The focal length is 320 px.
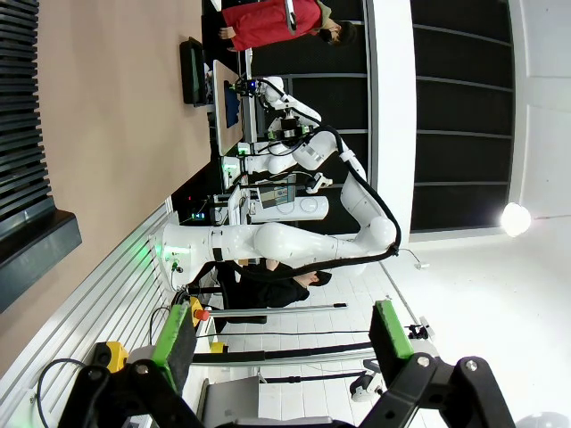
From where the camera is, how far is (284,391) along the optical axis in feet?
9.93

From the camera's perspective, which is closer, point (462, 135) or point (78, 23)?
point (78, 23)

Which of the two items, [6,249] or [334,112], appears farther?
[334,112]

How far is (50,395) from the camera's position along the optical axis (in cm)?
35.8

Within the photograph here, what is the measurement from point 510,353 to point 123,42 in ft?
13.48

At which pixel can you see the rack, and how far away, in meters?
(22, 134), 0.201 meters

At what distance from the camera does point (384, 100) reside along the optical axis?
4456 millimetres

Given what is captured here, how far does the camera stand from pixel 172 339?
0.380 ft

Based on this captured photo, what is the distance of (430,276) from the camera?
173.30 inches

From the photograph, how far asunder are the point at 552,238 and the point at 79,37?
6165 mm

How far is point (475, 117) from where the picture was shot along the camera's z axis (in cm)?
469.5

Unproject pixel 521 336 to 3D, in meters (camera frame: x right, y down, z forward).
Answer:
(2.854, 1.422, 2.971)

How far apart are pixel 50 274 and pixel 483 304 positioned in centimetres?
458.0

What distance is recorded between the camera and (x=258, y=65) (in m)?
4.42

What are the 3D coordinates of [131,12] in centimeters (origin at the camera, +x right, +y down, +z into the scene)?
(-26.1, -35.1, 42.7)

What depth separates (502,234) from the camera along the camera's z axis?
205.72 inches

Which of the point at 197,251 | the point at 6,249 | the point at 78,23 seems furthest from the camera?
the point at 197,251

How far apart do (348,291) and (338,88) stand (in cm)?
298.8
